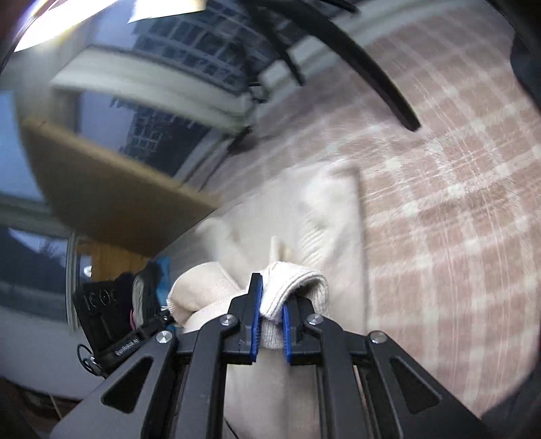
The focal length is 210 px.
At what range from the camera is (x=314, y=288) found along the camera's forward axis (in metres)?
0.107

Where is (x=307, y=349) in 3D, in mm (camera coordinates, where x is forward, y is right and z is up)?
(63, 13, -43)

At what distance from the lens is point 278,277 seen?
0.104 metres

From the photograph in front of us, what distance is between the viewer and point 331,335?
6.4cm

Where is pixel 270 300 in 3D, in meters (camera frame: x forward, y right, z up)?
(0.092, 0.000, -0.035)

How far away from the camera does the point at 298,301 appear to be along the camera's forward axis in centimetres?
9.1

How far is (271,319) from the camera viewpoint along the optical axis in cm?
9.2

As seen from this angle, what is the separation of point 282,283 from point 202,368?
0.056 m

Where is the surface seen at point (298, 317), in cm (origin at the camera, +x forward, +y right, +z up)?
(7.9, 1.1, -3.7)

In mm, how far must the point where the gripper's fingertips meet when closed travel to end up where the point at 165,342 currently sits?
81

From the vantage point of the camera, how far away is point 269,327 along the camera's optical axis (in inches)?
3.77

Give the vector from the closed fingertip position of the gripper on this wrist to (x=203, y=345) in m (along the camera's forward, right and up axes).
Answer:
(-0.071, -0.024, -0.003)

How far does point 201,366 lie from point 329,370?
3.8 centimetres

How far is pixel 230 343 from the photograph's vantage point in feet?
0.212

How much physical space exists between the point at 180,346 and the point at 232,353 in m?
0.020

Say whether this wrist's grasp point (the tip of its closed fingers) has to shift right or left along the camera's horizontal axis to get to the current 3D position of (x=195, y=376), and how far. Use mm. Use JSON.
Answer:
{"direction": "left", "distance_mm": 23}

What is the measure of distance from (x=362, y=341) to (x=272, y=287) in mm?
51

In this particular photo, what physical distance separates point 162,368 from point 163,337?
16 millimetres

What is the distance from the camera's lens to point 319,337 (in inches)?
2.64

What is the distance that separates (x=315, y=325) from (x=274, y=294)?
28 millimetres

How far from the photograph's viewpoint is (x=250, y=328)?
0.237ft
